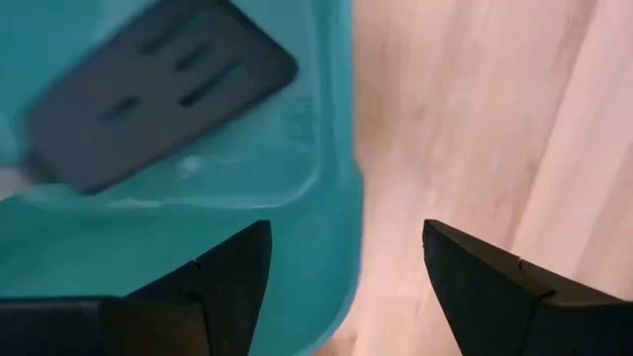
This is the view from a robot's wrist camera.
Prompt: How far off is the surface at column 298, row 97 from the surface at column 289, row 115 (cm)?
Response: 1.2 cm

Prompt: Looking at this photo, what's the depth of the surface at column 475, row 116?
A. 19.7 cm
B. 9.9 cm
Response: A. 19.7 cm

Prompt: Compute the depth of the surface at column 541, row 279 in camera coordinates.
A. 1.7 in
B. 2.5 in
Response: B. 2.5 in

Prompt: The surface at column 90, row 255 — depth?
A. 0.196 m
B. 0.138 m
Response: A. 0.196 m

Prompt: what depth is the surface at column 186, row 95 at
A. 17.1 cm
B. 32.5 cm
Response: A. 17.1 cm

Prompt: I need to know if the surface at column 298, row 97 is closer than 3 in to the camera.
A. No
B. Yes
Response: A. No

